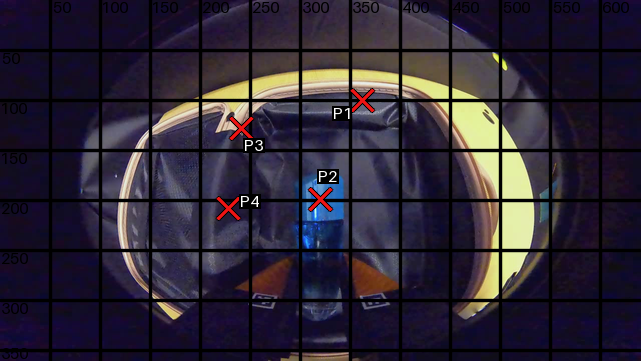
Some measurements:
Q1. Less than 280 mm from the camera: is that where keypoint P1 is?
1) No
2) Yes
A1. 2)

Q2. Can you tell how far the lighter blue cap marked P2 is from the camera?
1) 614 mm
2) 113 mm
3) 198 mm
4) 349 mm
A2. 2)

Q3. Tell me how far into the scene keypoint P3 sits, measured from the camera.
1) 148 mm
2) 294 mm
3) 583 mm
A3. 1)

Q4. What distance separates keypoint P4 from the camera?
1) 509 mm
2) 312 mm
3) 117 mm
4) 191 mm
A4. 3)

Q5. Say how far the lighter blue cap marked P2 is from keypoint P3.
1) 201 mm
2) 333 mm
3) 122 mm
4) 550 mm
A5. 3)

